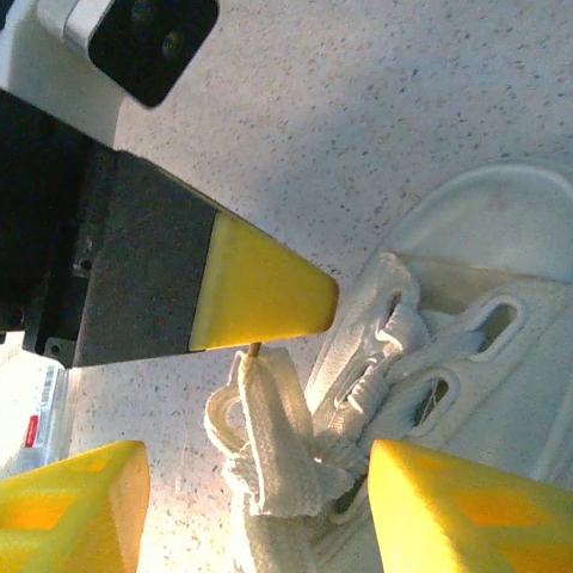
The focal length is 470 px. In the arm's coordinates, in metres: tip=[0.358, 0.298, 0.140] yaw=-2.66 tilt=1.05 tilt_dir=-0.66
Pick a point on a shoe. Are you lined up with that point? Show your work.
Shoe: pixel (476, 346)
Where the gripper would land if lowered straight down: (362, 478)
Error right in the image ≈ 0.031 m
Error up in the image ≈ 0.038 m
Image right, in the arm's axes = (cos(yaw), sin(yaw)) = (cos(-2.66), sin(-2.66)) = (-0.886, -0.463)
Image up, in the arm's axes = (-sin(yaw), cos(yaw)) = (0.463, -0.886)
Move = error right × image right + error up × image up = 0.031 × (-0.886, -0.463) + 0.038 × (0.463, -0.886) = (-0.010, -0.048) m
Target = tip + move = (0.358, 0.298) + (-0.010, -0.048) = (0.348, 0.250) m
Length of the move = √((-0.010)² + (-0.048)²) = 0.049 m
Lined up (within 0.02 m)? 0.049 ≥ 0.02, so no
